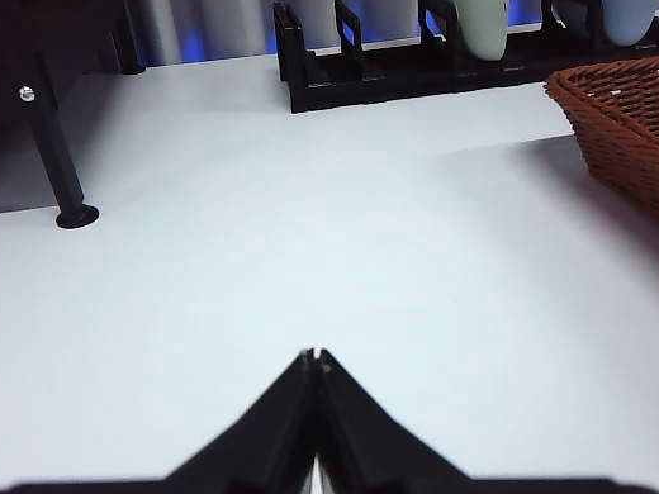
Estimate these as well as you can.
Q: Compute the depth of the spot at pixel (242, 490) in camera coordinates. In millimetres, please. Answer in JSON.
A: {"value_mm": 60}
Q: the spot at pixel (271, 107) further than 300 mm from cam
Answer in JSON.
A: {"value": true}
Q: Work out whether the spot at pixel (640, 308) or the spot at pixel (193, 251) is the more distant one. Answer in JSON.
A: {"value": "spot at pixel (193, 251)"}
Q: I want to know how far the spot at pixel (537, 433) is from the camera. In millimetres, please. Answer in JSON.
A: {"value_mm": 236}
